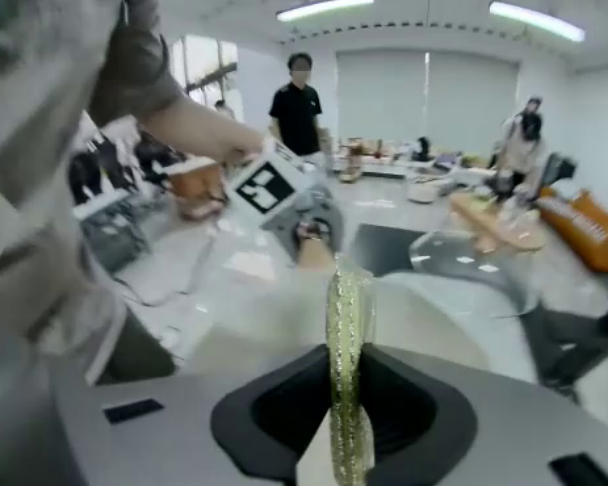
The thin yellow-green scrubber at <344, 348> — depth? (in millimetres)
~89 millimetres.
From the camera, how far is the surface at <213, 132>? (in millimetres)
~272 millimetres.
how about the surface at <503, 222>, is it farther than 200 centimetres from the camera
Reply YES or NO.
NO.
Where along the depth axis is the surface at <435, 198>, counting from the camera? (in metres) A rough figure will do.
~2.72 metres.
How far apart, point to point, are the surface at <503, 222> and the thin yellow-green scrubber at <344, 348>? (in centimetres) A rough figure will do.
~175 centimetres.
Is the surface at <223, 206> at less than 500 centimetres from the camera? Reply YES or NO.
YES.
